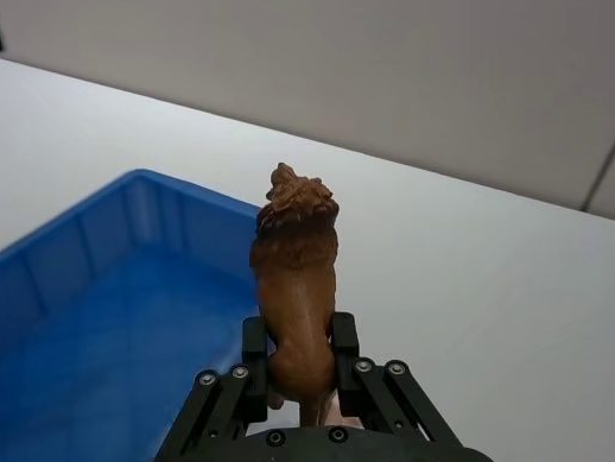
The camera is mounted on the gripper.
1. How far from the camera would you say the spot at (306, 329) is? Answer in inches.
6.3in
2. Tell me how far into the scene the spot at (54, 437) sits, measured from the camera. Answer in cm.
27.5cm
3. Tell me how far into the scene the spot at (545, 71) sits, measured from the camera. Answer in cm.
45.7cm
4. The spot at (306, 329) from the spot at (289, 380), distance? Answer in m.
0.018m
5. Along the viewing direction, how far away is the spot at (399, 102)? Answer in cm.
52.9cm
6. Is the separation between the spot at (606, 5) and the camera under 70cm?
yes
